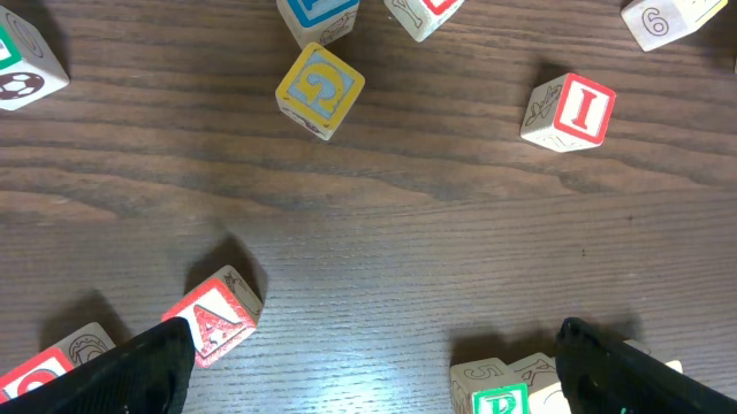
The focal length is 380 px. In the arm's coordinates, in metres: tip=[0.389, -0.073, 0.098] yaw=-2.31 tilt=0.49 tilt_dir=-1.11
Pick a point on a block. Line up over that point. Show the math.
Block: at (320, 86)
Where the gripper would land: (331, 270)
Gap right in the picture ~ -0.009 m
Gap up in the picture ~ 0.087 m
Picture right, in the arm's axes = (cos(yaw), sin(yaw)) = (cos(-2.31), sin(-2.31)) = (-0.674, -0.739)
Picture up, in the arm's axes = (-sin(yaw), cos(yaw)) = (0.739, -0.674)
Move = gap right * picture right + gap up * picture up = -0.009 * (-0.674, -0.739) + 0.087 * (0.739, -0.674) = (0.070, -0.052) m
Target = tip + move = (0.389, -0.073) + (0.070, -0.052) = (0.459, -0.125) m
Distance to move = sqrt(0.070**2 + (-0.052)**2) = 0.087 m
Lined up before the move (within 0.02 m)? 0.087 >= 0.02, so no
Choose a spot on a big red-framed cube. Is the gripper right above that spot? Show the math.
Big red-framed cube: at (50, 363)
Where the gripper would land: (331, 270)
Gap right in the picture ~ -0.117 m
Gap up in the picture ~ -0.032 m
Picture right, in the arm's axes = (cos(yaw), sin(yaw)) = (cos(-2.31), sin(-2.31)) = (-0.674, -0.739)
Picture up, in the arm's axes = (-sin(yaw), cos(yaw)) = (0.739, -0.674)
Move = gap right * picture right + gap up * picture up = -0.117 * (-0.674, -0.739) + (-0.032) * (0.739, -0.674) = (0.055, 0.108) m
Target = tip + move = (0.389, -0.073) + (0.055, 0.108) = (0.444, 0.035) m
Distance to move = sqrt(0.055**2 + 0.108**2) = 0.121 m
Lined up (within 0.02 m)? 0.121 >= 0.02, so no
